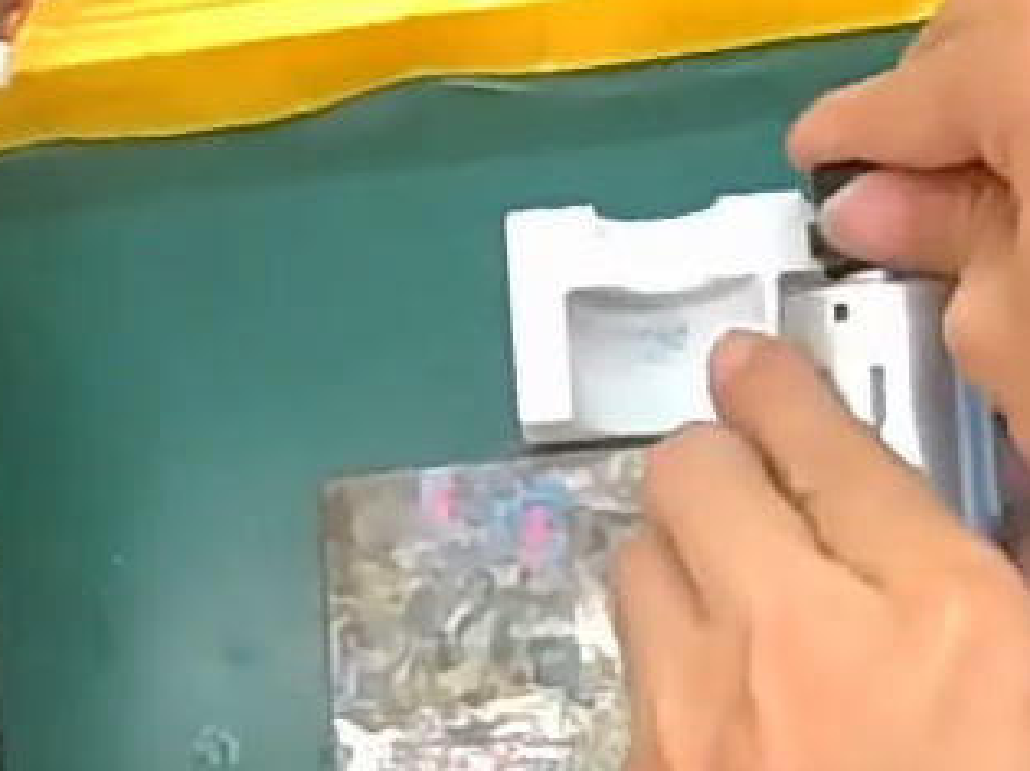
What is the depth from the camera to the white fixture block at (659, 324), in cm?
33.8
